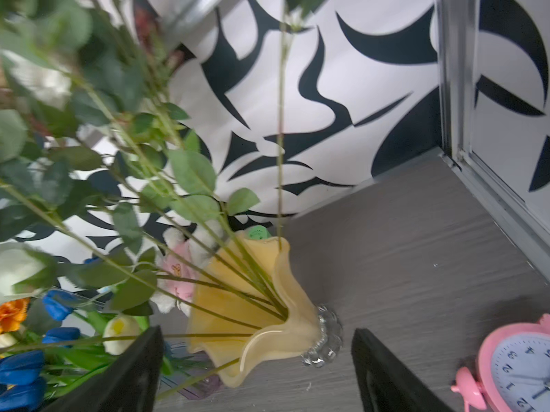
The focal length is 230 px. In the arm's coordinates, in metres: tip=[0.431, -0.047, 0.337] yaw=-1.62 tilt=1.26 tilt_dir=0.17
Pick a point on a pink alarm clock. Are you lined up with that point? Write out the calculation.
Pink alarm clock: at (523, 371)
Going straight down, the gripper lands at: (409, 401)
Error right in the picture ≈ 0.119 m
Error up in the picture ≈ 0.018 m
Picture right, in the arm's axes = (cos(yaw), sin(yaw)) = (cos(-1.62), sin(-1.62)) = (-0.049, -0.999)
Picture up, in the arm's axes = (-sin(yaw), cos(yaw)) = (0.999, -0.049)
Move = error right · picture right + error up · picture up = 0.119 · (-0.049, -0.999) + 0.018 · (0.999, -0.049) = (0.012, -0.120) m
Goal = tip + move = (0.431, -0.047) + (0.012, -0.120) = (0.443, -0.167) m
Distance to move = √(0.012² + (-0.120)²) = 0.121 m
Lined up (within 0.02 m)? 0.121 ≥ 0.02, so no
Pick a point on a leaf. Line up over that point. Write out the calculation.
Leaf: at (243, 199)
Going straight down, the gripper lands at: (409, 401)
Error right in the picture ≈ -0.086 m
Error up in the picture ≈ 0.177 m
Picture right, in the arm's axes = (cos(yaw), sin(yaw)) = (cos(-1.62), sin(-1.62)) = (-0.049, -0.999)
Picture up, in the arm's axes = (-sin(yaw), cos(yaw)) = (0.999, -0.049)
Move = error right · picture right + error up · picture up = -0.086 · (-0.049, -0.999) + 0.177 · (0.999, -0.049) = (0.181, 0.077) m
Goal = tip + move = (0.431, -0.047) + (0.181, 0.077) = (0.612, 0.030) m
Distance to move = √(0.181² + 0.077²) = 0.197 m
Lined up before moving (within 0.02 m)? 0.197 ≥ 0.02, so no
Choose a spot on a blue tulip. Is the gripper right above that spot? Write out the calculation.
Blue tulip: at (16, 369)
Going straight down, the gripper lands at: (409, 401)
Error right in the picture ≈ -0.354 m
Error up in the picture ≈ 0.020 m
Picture right, in the arm's axes = (cos(yaw), sin(yaw)) = (cos(-1.62), sin(-1.62)) = (-0.049, -0.999)
Picture up, in the arm's axes = (-sin(yaw), cos(yaw)) = (0.999, -0.049)
Move = error right · picture right + error up · picture up = -0.354 · (-0.049, -0.999) + 0.020 · (0.999, -0.049) = (0.037, 0.353) m
Goal = tip + move = (0.431, -0.047) + (0.037, 0.353) = (0.468, 0.306) m
Distance to move = √(0.037² + 0.353²) = 0.355 m
Lined up (within 0.02 m)? 0.355 ≥ 0.02, so no
